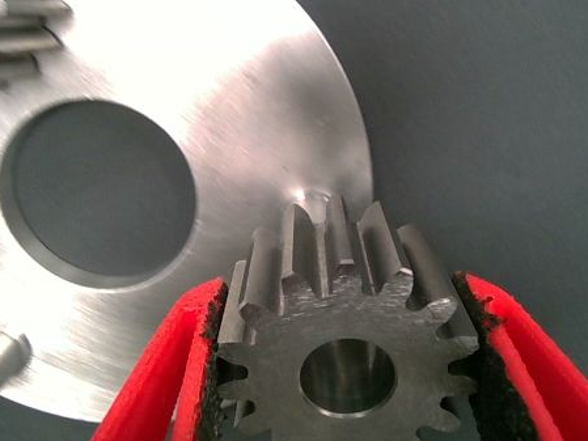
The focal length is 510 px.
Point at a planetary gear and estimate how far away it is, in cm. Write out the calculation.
Pixel: (347, 326)
Edge pixels: (219, 335), (476, 335)
Size in the image = 476 − 219 = 257 px
Real size ≈ 3.9 cm
Distance from the camera = focal length × real size / size in the image = 510 × 3.9 / 257 = 7.7 cm
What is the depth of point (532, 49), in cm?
12.4
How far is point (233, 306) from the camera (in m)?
0.08
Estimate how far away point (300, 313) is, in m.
0.08
